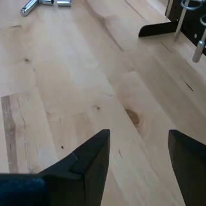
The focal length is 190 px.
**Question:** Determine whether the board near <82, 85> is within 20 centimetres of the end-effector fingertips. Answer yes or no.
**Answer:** yes

